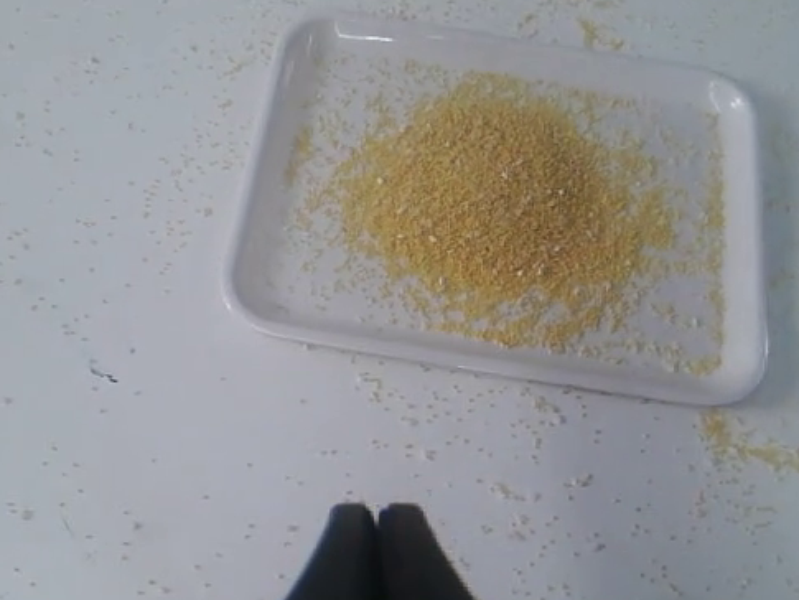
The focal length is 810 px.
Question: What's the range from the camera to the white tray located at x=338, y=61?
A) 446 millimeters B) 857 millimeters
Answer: A) 446 millimeters

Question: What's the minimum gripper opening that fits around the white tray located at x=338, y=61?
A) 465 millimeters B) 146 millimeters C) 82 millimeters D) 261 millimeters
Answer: D) 261 millimeters

